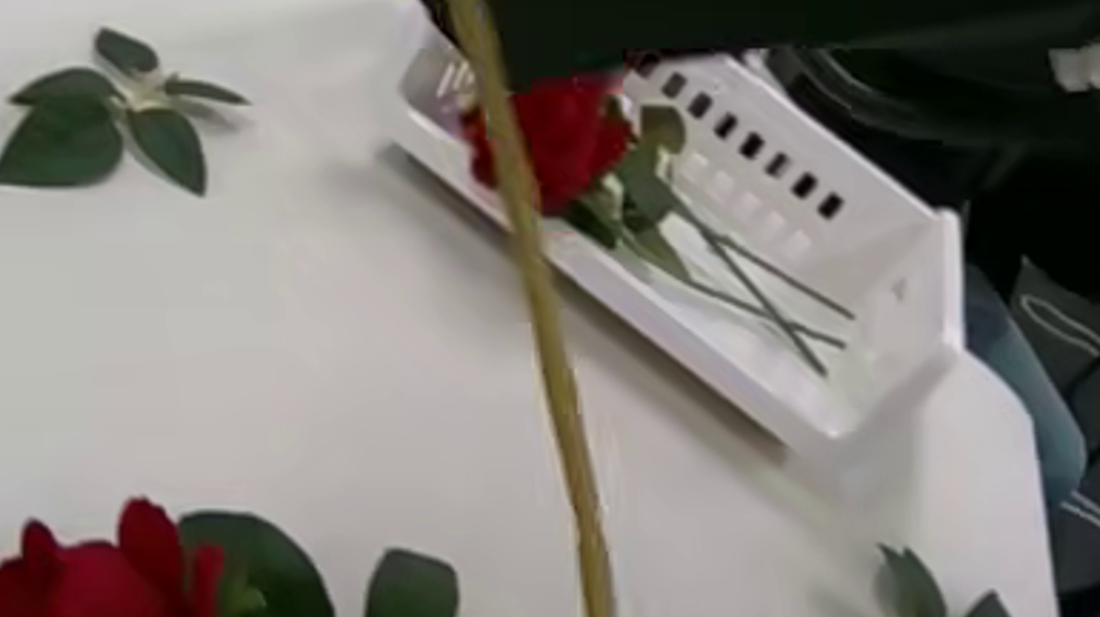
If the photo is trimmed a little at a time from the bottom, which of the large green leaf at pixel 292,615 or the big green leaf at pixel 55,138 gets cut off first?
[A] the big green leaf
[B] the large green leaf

[B]

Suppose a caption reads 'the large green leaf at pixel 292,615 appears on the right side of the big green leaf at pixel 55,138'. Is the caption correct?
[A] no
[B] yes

[B]

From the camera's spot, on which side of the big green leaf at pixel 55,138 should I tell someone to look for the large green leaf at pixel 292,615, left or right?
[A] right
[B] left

[A]

